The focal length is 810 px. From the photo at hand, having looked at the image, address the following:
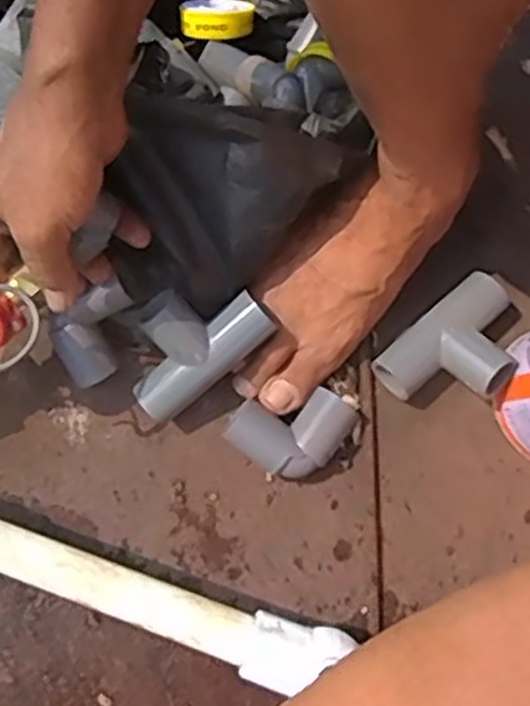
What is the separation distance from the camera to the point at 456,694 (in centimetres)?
27.0

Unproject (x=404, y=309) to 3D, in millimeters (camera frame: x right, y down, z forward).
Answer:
(97, -33, 589)

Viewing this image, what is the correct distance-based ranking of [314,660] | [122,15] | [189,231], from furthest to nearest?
[189,231] > [314,660] > [122,15]

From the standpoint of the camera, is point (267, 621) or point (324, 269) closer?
point (267, 621)

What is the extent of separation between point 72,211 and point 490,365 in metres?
0.291

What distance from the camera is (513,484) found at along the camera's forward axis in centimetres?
59.4

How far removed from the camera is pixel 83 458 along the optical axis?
0.556 m

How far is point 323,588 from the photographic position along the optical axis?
1.852 feet

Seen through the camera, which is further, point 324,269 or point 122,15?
point 324,269

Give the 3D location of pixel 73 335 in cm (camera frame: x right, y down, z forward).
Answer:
(-12.5, -1.2, 52.1)

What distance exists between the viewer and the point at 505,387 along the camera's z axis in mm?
575

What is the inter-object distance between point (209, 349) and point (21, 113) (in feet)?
0.665

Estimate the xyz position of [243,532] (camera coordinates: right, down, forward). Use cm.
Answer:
(-1.6, 11.8, 56.2)

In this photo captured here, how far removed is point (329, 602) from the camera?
1.851ft

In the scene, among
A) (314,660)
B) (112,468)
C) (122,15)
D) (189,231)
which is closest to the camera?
(122,15)

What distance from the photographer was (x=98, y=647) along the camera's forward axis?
54.2 centimetres

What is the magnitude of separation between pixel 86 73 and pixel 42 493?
0.293m

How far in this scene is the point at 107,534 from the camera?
0.553 m

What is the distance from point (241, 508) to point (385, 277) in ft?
0.598

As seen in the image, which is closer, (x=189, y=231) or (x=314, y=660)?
(x=314, y=660)

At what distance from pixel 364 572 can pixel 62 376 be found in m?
0.241

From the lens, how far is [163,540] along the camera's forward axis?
556 mm

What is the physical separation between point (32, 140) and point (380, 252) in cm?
23.9
